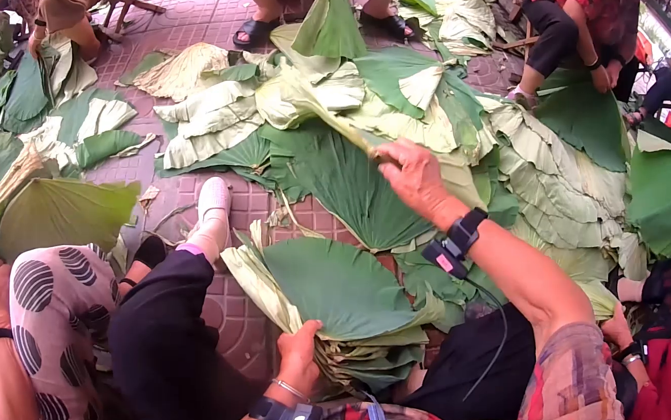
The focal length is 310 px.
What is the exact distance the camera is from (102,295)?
380 mm

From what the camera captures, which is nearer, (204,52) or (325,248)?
(325,248)

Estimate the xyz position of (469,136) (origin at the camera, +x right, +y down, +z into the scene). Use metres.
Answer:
(0.336, -0.179, 0.712)

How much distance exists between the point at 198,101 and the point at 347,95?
0.430 meters

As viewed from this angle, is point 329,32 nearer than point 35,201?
No

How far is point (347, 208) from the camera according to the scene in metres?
0.772

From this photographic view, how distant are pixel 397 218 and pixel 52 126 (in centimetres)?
117.8

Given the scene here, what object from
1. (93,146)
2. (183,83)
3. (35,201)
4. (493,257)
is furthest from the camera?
(183,83)

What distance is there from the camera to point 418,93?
0.744 m

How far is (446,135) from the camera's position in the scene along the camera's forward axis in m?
0.714

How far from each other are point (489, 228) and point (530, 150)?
0.543 metres

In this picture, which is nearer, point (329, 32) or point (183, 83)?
point (329, 32)

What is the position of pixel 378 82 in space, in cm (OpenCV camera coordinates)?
(11.8, -33.3, 77.1)

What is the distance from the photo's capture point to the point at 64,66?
0.736 m

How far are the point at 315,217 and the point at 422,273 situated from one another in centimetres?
30.1

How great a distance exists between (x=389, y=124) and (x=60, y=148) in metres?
1.018

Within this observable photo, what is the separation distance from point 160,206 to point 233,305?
0.326 metres

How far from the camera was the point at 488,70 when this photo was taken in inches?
42.13

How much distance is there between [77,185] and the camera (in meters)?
0.479

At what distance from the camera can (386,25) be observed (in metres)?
1.085

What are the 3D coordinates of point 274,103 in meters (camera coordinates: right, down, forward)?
(-0.162, -0.284, 0.790)

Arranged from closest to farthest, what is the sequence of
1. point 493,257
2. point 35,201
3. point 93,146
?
point 493,257
point 35,201
point 93,146

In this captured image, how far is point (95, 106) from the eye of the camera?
76.5cm
